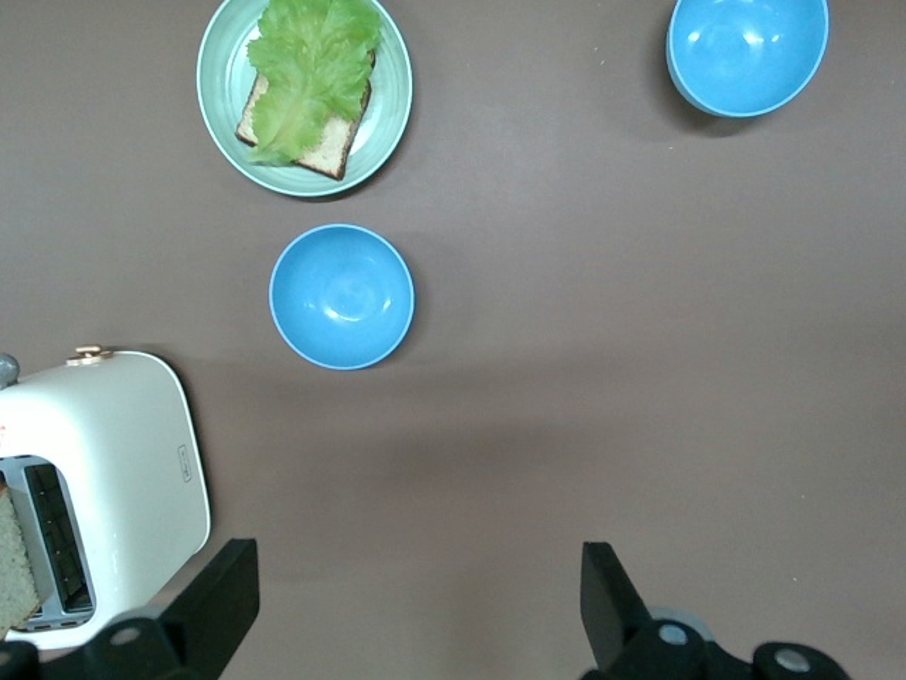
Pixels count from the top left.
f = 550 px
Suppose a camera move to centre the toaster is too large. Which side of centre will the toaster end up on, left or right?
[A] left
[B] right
[B]

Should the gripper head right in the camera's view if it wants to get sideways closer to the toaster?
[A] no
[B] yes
[A]

